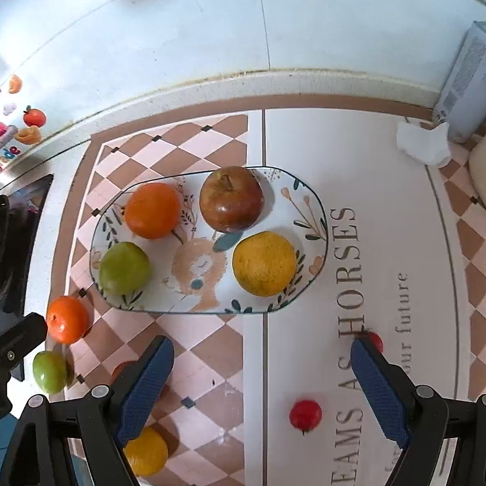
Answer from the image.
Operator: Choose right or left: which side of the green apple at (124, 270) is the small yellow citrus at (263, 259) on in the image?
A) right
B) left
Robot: A
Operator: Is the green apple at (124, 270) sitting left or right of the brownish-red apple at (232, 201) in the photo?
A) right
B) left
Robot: B
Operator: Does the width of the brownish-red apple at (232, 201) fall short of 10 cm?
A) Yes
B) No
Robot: A
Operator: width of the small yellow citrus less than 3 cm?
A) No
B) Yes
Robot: A
